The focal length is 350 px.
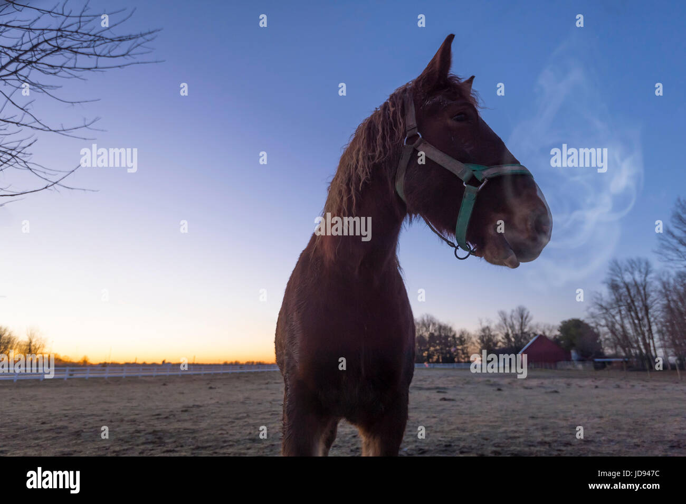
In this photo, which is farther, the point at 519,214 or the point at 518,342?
the point at 518,342

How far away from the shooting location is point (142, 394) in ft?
48.8

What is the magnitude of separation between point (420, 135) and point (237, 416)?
9232mm

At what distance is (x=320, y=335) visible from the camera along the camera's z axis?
2.25 m

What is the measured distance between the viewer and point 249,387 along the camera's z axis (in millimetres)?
20328

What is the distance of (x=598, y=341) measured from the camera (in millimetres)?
37625

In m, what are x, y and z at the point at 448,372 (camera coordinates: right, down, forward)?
(10.68, 12.21, 35.50)

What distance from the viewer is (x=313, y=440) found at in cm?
219

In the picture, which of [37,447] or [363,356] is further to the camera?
[37,447]

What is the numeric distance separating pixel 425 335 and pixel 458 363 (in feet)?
53.4

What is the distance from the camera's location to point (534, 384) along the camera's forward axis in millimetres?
20109

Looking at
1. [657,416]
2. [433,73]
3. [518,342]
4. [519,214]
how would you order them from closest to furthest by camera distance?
[519,214], [433,73], [657,416], [518,342]

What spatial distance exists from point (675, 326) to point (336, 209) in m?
28.6

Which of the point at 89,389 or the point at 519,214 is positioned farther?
the point at 89,389

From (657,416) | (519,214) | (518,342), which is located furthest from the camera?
(518,342)

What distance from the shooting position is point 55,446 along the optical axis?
18.0 ft

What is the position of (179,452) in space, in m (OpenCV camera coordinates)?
(-2.45, 2.99, 5.23)

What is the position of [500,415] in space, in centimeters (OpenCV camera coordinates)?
(417, 431, 925)

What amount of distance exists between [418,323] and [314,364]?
80.2ft

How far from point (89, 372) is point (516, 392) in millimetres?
25803

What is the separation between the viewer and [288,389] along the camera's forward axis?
231cm

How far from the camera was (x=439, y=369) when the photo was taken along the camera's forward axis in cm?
4322

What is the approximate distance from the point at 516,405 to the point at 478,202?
12.0 m
